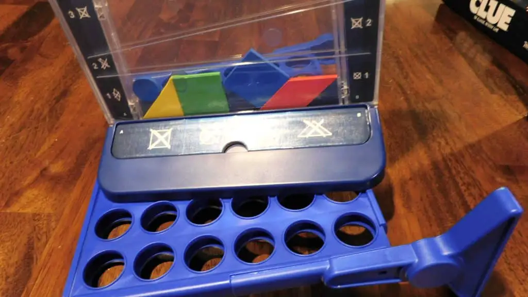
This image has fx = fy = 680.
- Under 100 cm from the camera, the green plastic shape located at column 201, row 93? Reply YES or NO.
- YES
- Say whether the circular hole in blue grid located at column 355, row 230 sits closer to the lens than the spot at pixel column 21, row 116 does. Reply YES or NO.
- YES
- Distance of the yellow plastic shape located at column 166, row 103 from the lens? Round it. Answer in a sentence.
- From the lens, the yellow plastic shape located at column 166, row 103 is about 46 cm away.
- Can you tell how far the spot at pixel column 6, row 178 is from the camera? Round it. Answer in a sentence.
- The estimated depth of the spot at pixel column 6, row 178 from the camera is 52 cm.
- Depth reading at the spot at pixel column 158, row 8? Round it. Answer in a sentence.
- The camera sees the spot at pixel column 158, row 8 at a depth of 46 cm.
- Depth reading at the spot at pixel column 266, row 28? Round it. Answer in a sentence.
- Measured from the camera, the spot at pixel column 266, row 28 is 46 cm away.
